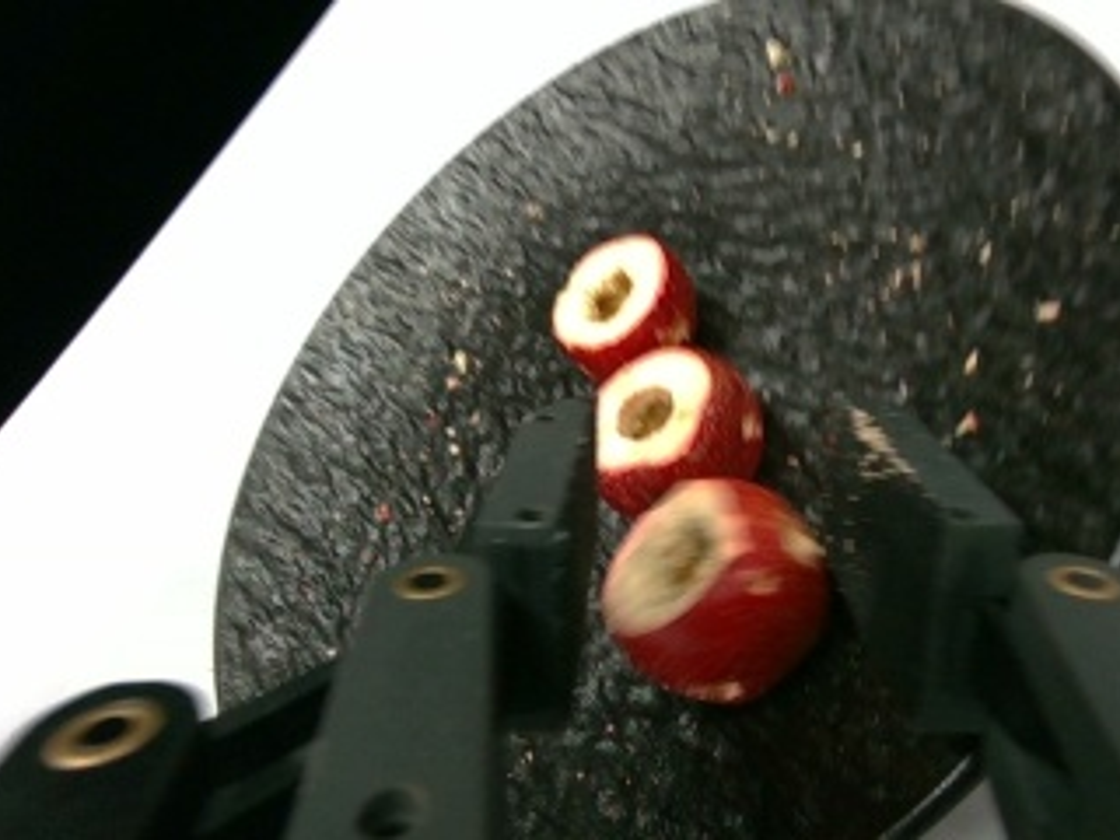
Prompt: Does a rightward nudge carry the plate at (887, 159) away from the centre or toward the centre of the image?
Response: away from the centre

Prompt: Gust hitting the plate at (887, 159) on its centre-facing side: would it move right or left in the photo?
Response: right

